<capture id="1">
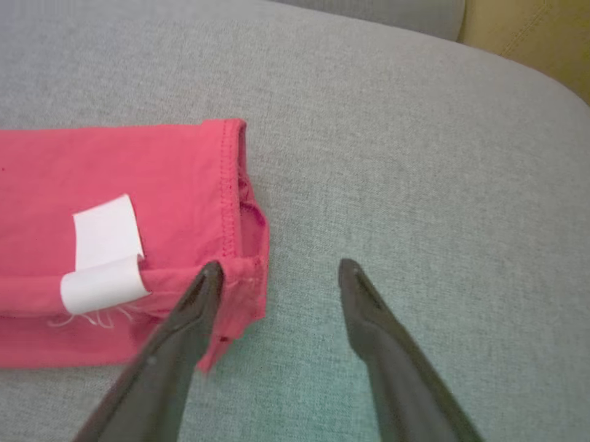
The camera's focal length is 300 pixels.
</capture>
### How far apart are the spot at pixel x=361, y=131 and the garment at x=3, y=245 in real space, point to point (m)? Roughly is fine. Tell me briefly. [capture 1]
Straight line: 0.20 meters.

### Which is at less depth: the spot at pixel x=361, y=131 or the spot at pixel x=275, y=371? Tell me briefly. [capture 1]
I'd say the spot at pixel x=275, y=371.

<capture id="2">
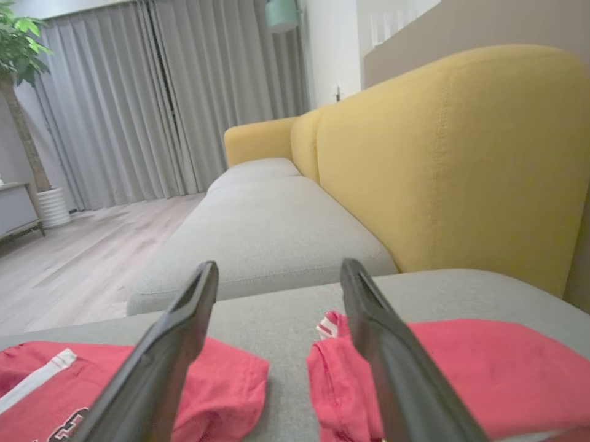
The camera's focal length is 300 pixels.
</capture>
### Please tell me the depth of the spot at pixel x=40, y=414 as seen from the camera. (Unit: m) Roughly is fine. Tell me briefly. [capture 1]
Somewhere near 0.11 meters.

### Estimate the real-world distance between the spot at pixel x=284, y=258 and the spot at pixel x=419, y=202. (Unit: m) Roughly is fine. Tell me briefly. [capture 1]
Approximately 0.09 meters.

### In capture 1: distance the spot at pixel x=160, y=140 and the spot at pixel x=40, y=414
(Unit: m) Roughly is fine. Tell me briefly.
~0.14 meters

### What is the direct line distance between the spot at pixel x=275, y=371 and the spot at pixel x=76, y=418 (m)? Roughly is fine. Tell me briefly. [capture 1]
Best guess: 0.08 meters.

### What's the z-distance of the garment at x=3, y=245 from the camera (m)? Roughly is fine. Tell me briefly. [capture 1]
It's about 0.12 meters away.

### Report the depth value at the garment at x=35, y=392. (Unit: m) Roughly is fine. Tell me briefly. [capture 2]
Around 0.23 meters.

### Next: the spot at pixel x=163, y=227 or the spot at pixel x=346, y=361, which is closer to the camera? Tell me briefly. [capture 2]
Closer: the spot at pixel x=346, y=361

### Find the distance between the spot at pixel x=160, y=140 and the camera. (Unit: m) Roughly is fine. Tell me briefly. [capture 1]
0.16 meters or so.

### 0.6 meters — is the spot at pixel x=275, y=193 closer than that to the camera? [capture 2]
No

